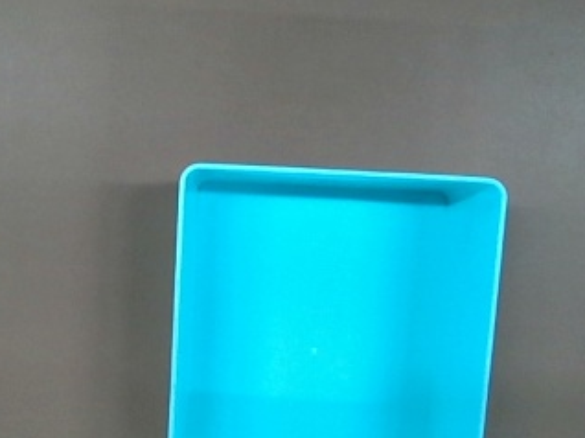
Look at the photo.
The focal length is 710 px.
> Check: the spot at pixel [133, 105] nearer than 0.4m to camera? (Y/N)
N
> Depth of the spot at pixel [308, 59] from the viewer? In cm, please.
approx. 63.0cm
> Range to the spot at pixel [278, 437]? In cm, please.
approx. 63.9cm
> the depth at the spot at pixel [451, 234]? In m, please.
approx. 0.643m
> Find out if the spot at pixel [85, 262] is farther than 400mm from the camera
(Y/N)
Y
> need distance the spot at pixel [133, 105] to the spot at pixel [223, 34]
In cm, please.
approx. 9.9cm
